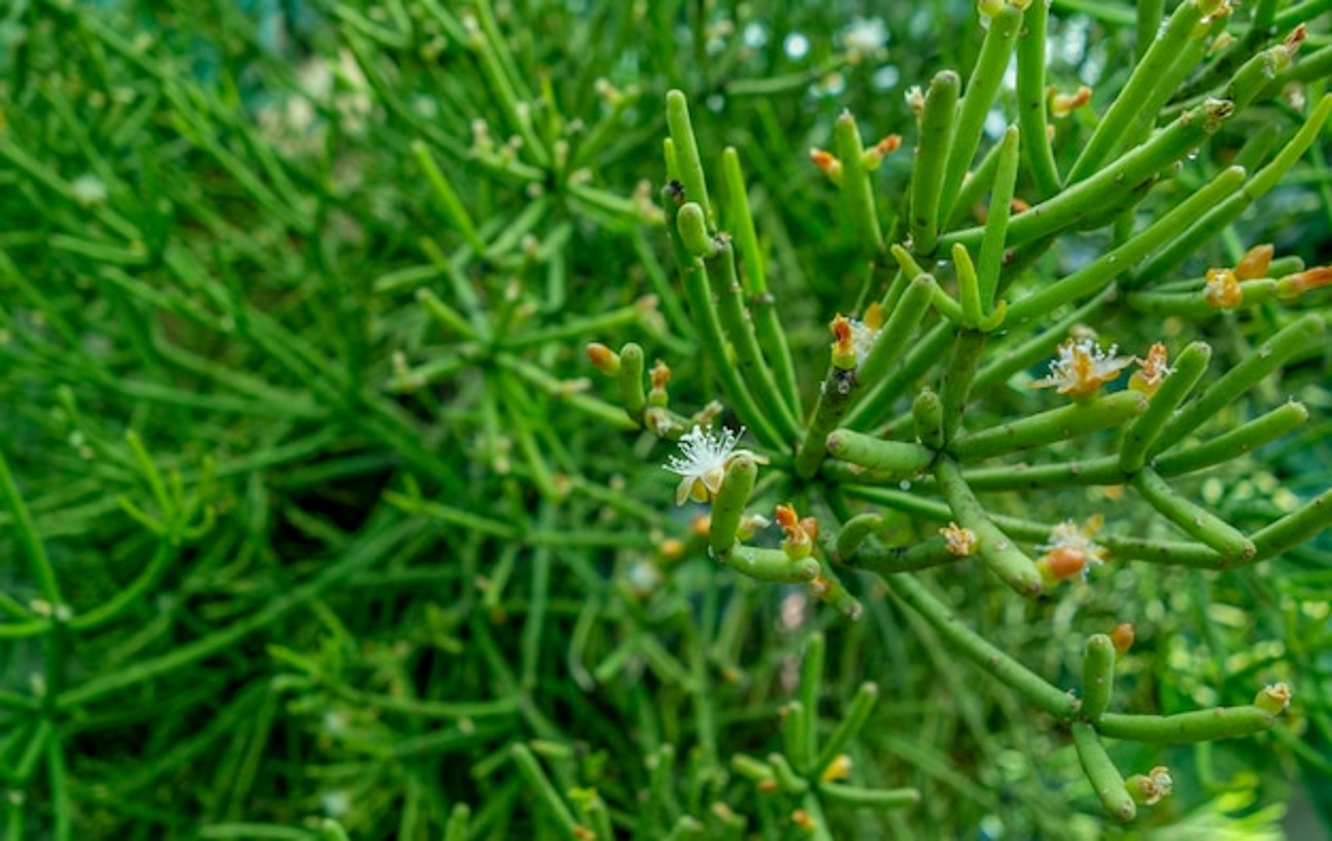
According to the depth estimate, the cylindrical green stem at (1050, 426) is 15.2 inches from the camera.
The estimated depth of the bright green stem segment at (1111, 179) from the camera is 15.0 inches.
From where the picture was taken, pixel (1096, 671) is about 15.0 inches away.
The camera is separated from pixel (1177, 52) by 15.3 inches.
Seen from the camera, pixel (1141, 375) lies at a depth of 15.2 inches.
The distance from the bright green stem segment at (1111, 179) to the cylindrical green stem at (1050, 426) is 1.9 inches.
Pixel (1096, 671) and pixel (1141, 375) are 2.3 inches apart.
